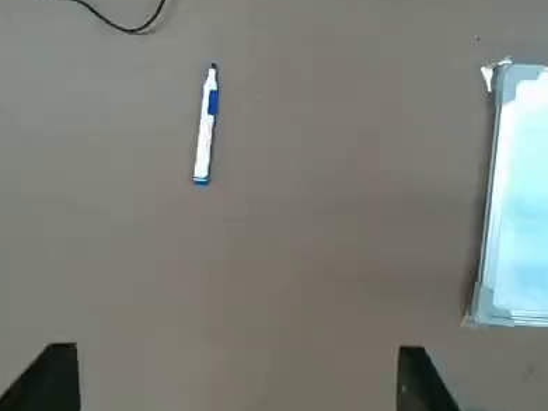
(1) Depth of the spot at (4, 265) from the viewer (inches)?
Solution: 25.1
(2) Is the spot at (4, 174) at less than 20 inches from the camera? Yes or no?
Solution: No.
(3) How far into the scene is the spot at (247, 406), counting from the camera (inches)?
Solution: 25.9
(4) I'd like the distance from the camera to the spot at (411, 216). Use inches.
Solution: 24.7
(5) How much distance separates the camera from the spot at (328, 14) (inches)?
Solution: 23.5
